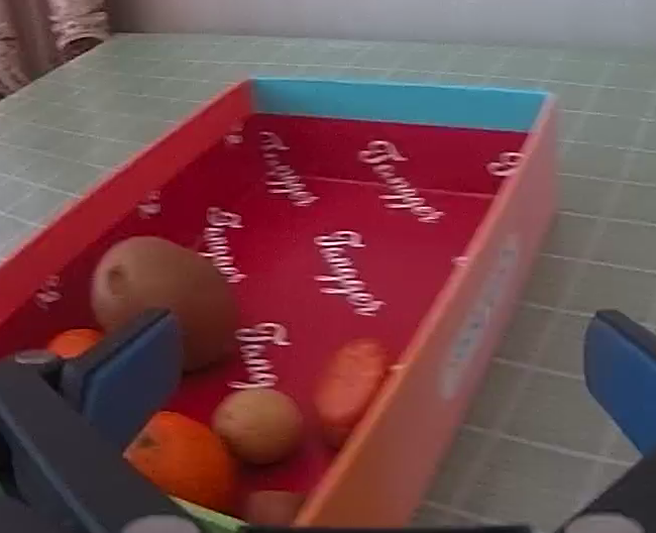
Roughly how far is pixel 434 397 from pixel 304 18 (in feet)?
1.645

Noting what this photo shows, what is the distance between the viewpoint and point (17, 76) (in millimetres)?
728

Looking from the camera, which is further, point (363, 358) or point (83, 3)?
point (83, 3)

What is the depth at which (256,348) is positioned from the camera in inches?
11.53

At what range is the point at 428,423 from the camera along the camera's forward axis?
21.3 cm

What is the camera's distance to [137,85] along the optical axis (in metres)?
0.577

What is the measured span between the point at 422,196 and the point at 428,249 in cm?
4.4

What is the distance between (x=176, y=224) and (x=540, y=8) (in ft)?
1.077

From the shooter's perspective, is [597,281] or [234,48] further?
[234,48]

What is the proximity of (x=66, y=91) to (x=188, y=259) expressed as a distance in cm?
39.6

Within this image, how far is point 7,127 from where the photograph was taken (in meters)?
0.549

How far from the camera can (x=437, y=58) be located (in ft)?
1.681

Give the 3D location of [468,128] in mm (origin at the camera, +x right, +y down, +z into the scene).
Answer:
(65, -63, 337)

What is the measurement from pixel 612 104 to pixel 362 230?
0.176 metres

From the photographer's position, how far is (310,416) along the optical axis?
25.7 centimetres

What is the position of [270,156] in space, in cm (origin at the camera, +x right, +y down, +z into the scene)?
(-3.1, -5.8, 40.1)

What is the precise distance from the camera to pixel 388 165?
36.9 centimetres

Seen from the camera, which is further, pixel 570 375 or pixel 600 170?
pixel 600 170

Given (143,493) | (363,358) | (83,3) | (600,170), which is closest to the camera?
(143,493)

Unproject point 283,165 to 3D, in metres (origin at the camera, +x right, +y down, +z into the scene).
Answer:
(-0.024, -0.054, 0.401)

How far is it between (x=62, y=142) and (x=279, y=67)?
172 mm

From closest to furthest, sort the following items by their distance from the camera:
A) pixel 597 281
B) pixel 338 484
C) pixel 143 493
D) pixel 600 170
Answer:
pixel 143 493, pixel 338 484, pixel 597 281, pixel 600 170

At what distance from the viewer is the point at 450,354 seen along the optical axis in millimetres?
221
